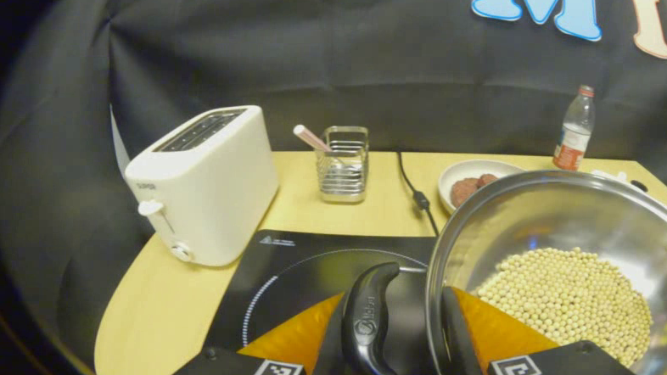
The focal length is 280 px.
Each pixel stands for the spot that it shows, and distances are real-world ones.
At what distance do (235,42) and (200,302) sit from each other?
554 mm

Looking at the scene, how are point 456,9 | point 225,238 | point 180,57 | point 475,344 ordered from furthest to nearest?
point 180,57
point 456,9
point 225,238
point 475,344

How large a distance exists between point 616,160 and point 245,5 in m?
1.086

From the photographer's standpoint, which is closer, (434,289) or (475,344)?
(475,344)

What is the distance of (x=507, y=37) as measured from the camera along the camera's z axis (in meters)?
0.404

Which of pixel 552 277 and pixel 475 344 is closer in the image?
pixel 475 344

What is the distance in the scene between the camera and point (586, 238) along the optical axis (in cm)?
18.2

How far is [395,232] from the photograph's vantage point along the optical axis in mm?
388

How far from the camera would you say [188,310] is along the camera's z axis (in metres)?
0.286

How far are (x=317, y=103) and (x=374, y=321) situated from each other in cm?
53.4

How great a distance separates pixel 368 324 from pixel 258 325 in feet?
0.540

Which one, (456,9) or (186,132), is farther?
(456,9)

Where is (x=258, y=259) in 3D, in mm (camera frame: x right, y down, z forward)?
(-90, 93, 299)

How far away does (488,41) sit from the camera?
1.376 ft

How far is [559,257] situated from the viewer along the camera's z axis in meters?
0.185

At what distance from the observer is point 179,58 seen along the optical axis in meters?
0.513

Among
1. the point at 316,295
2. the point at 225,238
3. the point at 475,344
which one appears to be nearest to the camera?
the point at 475,344

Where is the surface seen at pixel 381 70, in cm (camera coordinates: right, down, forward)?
(8.9, -27.2, 50.5)

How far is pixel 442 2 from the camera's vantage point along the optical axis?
15.58 inches

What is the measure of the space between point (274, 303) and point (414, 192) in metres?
0.289

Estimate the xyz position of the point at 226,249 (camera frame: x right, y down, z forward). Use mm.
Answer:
(-149, 95, 341)

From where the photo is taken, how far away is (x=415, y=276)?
24.2 centimetres

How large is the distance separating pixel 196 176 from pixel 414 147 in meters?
0.475
